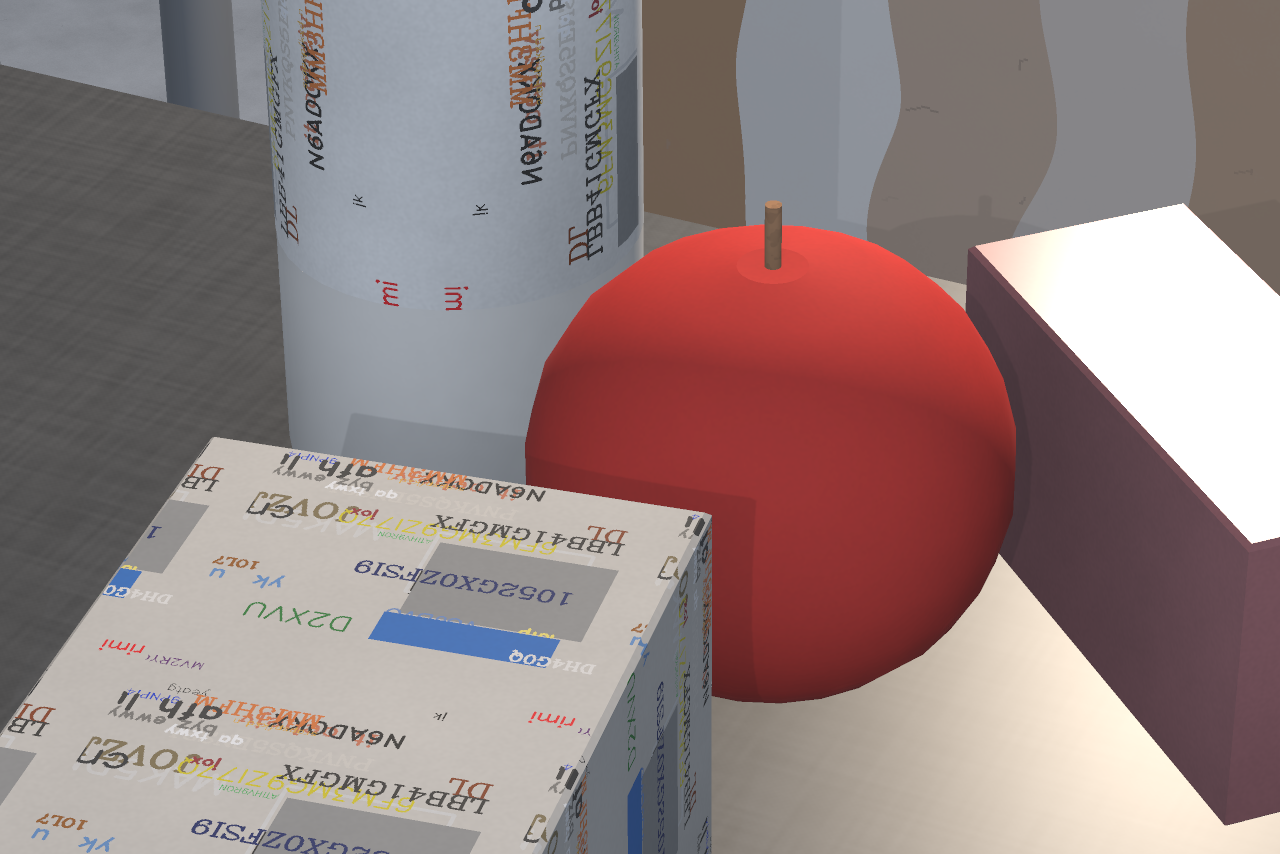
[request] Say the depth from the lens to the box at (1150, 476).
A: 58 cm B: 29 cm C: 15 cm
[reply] A
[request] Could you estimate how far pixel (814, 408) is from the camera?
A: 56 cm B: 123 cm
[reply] A
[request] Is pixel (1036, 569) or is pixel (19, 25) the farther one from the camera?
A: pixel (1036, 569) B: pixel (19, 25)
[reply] B
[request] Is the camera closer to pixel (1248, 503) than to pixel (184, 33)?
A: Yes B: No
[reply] A
